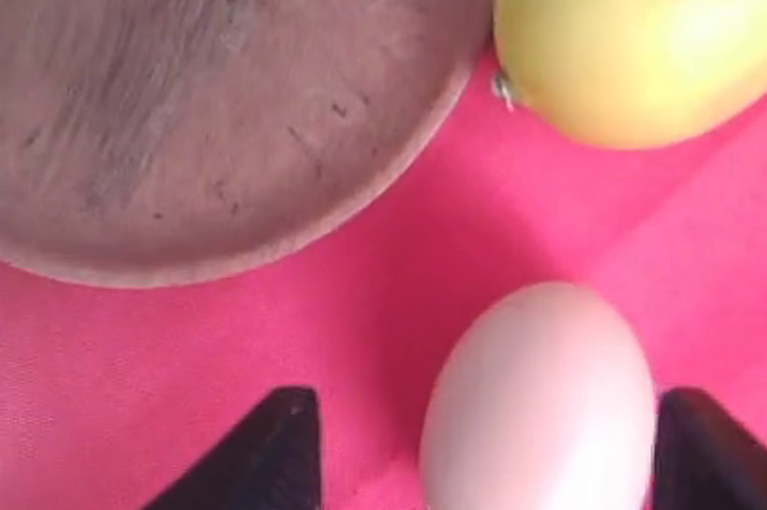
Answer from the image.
Operator: If the camera-carrying gripper advances 60 mm, do the fingertips stop short of the point even with the egg at (537,441)? (yes/no)
Robot: no
Operator: hey, quick one: which side does the egg at (537,441) need to scoot toward to be centred horizontally in the picture?
Robot: left
